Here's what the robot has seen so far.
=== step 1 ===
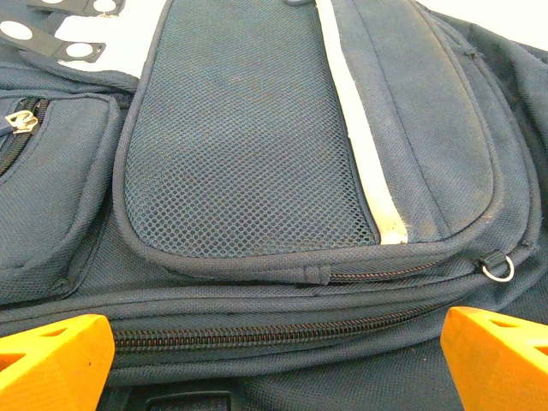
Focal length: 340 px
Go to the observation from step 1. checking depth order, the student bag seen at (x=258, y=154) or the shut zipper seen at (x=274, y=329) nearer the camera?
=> The shut zipper
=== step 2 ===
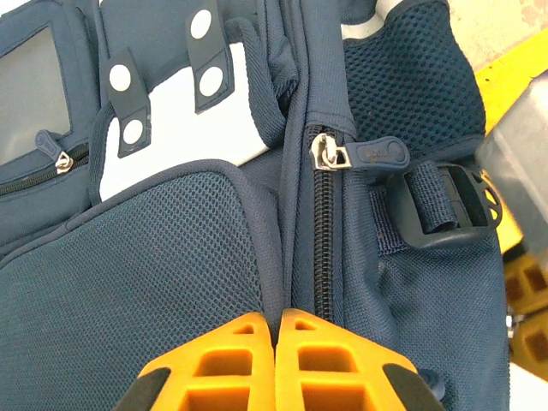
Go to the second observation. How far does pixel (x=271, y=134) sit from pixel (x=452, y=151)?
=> 3 inches
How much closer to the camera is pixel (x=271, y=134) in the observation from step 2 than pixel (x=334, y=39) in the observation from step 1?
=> 2 inches
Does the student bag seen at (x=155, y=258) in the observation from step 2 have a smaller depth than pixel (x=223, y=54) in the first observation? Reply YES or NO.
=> YES
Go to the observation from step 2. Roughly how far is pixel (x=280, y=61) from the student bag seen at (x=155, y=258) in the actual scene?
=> 3 inches
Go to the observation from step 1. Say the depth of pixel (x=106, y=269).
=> 5 inches
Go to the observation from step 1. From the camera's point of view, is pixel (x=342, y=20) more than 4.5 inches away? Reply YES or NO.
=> YES
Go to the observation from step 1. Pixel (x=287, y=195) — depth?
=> 5 inches
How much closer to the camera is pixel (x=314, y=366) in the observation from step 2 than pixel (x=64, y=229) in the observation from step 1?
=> 2 inches
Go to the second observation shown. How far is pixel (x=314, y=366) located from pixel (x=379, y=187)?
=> 3 inches
